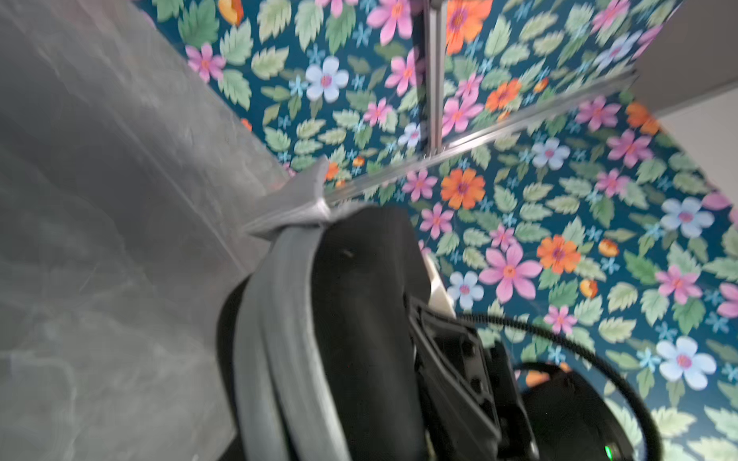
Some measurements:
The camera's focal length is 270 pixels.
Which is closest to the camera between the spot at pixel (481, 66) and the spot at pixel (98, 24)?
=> spot at pixel (98, 24)
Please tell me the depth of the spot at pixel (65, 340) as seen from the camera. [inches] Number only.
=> 6.4
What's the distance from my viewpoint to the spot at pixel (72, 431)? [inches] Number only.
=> 6.0
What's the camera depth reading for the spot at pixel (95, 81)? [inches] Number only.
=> 9.3
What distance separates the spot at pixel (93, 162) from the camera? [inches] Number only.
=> 8.3
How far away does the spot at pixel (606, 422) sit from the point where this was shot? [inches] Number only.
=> 6.9
